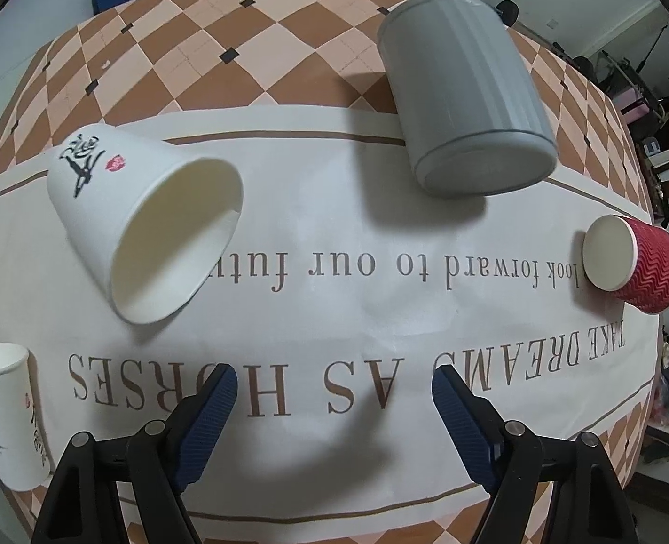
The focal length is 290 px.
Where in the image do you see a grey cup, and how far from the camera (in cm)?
(468, 98), 9.3 cm

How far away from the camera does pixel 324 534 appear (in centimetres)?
12.6

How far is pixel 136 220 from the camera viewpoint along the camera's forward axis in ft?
0.233

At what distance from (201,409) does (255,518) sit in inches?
4.35

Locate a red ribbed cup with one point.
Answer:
(632, 263)

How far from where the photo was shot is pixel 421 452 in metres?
0.142

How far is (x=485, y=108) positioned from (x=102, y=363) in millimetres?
225

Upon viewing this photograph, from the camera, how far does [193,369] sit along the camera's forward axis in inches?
5.08

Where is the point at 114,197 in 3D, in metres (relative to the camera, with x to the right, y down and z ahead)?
(-0.068, -0.025, 0.069)

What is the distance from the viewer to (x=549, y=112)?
0.199m

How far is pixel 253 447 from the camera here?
0.129m

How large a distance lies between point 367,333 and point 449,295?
0.172 feet

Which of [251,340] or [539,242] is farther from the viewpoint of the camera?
[539,242]

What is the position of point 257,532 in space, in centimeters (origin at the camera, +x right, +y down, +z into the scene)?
(-4.9, 16.0, 12.0)

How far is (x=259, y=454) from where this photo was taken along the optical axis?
129 millimetres

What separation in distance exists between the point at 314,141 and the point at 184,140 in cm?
7.7

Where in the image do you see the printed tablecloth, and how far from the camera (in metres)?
[336,300], 0.144 metres

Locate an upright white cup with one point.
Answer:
(2, 409)

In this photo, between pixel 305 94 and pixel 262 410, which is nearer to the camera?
pixel 262 410

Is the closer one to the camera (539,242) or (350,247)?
(350,247)

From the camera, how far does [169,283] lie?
123 millimetres
